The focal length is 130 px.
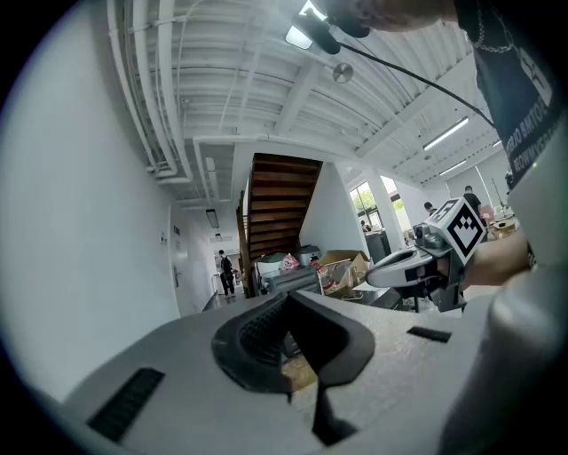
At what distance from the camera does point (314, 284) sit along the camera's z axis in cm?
130.3

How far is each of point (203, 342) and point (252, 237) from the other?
9.620 feet

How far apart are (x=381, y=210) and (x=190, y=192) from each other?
146.75 inches

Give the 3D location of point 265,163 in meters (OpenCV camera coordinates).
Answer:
(-0.300, -0.978, 1.938)

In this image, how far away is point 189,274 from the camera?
7.868ft

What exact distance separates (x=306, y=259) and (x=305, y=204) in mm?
1170

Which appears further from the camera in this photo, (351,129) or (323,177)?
(323,177)

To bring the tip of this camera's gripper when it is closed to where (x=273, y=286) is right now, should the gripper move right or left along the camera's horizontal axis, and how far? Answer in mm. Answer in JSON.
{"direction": "left", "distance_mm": 112}

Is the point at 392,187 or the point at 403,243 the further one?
the point at 392,187

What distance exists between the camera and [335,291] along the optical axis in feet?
3.99

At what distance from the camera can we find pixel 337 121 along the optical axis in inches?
61.58

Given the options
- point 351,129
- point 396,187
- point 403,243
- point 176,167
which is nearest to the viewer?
point 176,167

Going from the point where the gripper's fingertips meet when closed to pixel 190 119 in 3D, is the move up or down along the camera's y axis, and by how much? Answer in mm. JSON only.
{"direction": "up", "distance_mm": 1293}

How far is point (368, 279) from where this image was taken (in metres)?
0.17

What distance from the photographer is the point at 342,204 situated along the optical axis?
2.13m

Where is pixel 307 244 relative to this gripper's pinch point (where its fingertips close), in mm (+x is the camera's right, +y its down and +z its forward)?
(495, 340, 2894)

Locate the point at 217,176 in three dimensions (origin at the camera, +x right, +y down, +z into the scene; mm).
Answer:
(-1229, -933, 2211)

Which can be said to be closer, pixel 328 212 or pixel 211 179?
pixel 211 179

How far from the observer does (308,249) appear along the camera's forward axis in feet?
7.94

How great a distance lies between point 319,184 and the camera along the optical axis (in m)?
2.48

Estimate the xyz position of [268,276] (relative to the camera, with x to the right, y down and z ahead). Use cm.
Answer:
(-16.8, 49.1, 128.4)

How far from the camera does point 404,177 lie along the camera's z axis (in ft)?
10.69

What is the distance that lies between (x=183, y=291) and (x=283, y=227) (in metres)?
2.35

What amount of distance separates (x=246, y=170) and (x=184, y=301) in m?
2.44

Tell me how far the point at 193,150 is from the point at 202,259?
11.446ft

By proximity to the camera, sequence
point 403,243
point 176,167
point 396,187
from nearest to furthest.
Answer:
point 176,167, point 403,243, point 396,187

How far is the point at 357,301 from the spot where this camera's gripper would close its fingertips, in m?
1.03
